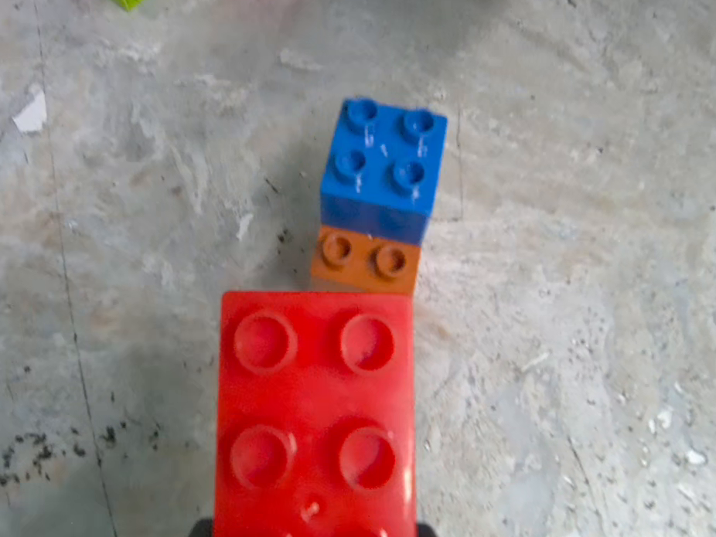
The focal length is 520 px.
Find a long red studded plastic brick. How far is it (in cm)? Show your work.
Location: (314, 484)
Endpoints: (216, 496), (414, 496)
Span in the image = 414 - 216 = 198 px
True span ≈ 3.1 cm
Depth = focal length × true span / span in the image = 520 × 3.1 / 198 = 8.1 cm
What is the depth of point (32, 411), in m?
0.182
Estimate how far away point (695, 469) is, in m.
0.164
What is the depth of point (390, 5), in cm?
24.7
